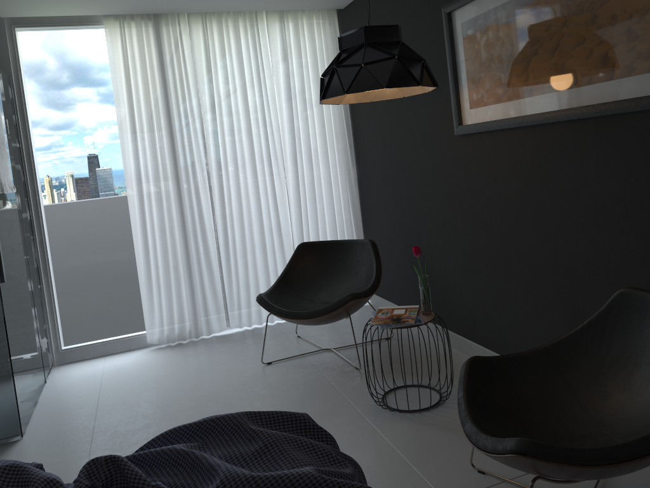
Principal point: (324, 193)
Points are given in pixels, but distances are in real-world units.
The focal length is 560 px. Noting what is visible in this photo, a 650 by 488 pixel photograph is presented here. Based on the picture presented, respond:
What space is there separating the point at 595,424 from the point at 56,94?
3937 millimetres

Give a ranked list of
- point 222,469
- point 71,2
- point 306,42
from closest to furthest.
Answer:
point 222,469
point 71,2
point 306,42

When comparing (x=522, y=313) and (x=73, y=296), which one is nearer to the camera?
(x=522, y=313)

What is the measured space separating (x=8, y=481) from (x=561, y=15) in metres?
2.46

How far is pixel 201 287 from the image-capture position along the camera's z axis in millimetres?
4345

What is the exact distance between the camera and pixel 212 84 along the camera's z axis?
4.29m

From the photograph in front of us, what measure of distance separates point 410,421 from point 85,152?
3007mm

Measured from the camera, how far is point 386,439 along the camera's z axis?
2.54 metres

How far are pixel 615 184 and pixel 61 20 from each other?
12.4 feet

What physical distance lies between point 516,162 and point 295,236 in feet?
7.42

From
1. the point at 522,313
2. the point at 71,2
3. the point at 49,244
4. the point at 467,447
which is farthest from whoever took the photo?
the point at 49,244

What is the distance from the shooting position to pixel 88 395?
346 centimetres

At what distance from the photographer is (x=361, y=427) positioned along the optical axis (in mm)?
2673

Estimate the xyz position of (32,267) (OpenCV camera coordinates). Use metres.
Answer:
(-2.00, 0.50, 3.84)

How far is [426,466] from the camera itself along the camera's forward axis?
2288 millimetres

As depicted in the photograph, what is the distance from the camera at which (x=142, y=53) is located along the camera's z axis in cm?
414

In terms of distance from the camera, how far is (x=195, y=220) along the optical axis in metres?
4.35

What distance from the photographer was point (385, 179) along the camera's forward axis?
4.23 metres

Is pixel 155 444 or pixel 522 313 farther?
pixel 522 313

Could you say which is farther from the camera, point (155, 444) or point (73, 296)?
point (73, 296)

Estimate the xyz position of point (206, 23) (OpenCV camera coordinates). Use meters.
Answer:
(-0.90, -1.30, 4.28)

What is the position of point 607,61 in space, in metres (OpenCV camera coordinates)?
(1.09, -0.51, 2.16)

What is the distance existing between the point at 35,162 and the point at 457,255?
3031 mm
